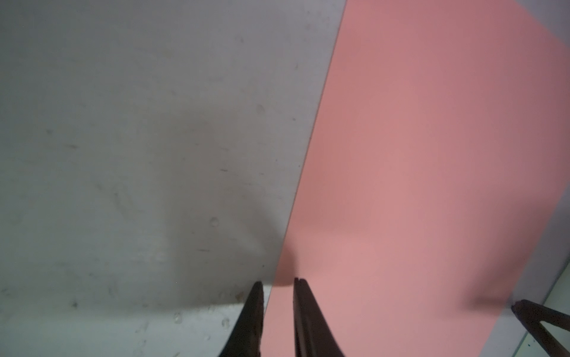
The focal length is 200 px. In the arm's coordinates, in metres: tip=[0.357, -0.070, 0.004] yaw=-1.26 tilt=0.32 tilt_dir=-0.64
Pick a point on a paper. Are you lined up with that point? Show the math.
Paper: pixel (401, 155)
Where the gripper would land: (281, 287)
Gap right in the picture ≈ 0.058 m
Gap up in the picture ≈ 0.057 m
Picture right, in the arm's axes = (cos(yaw), sin(yaw)) = (cos(-1.26), sin(-1.26)) = (0.306, -0.952)
Picture up, in the arm's axes = (-sin(yaw), cos(yaw)) = (0.952, 0.306)
Move = gap right × picture right + gap up × picture up = 0.058 × (0.306, -0.952) + 0.057 × (0.952, 0.306) = (0.072, -0.038) m
Goal = tip + move = (0.357, -0.070) + (0.072, -0.038) = (0.429, -0.108) m
Distance to move = √(0.072² + (-0.038)²) = 0.081 m
Lined up (within 0.02 m)? 0.081 ≥ 0.02, so no
